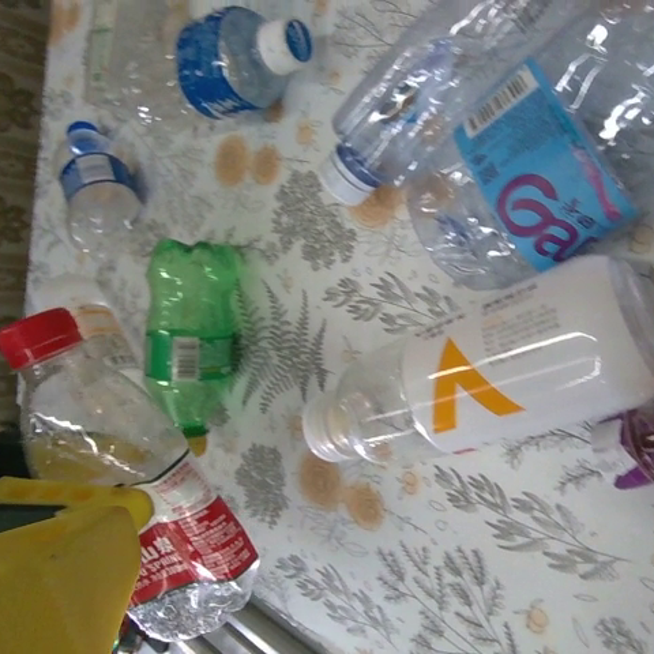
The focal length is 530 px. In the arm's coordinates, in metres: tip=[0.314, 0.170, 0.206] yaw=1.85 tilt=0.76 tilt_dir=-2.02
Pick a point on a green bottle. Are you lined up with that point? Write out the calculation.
Green bottle: at (192, 278)
Going straight down, the gripper lands at: (620, 419)
Offset right in the image ≈ -0.291 m
Offset up in the image ≈ 0.085 m
Image right, in the arm's axes = (cos(yaw), sin(yaw)) = (cos(1.85), sin(1.85)) = (-0.276, 0.961)
Image up, in the arm's axes = (-sin(yaw), cos(yaw)) = (-0.961, -0.276)
Move = offset right × image right + offset up × image up = -0.291 × (-0.276, 0.961) + 0.085 × (-0.961, -0.276) = (-0.001, -0.303) m
Goal = tip + move = (0.314, 0.170) + (-0.001, -0.303) = (0.313, -0.133) m
Distance to move = √((-0.001)² + (-0.303)²) = 0.303 m
Lined up (within 0.02 m)? 0.303 ≥ 0.02, so no
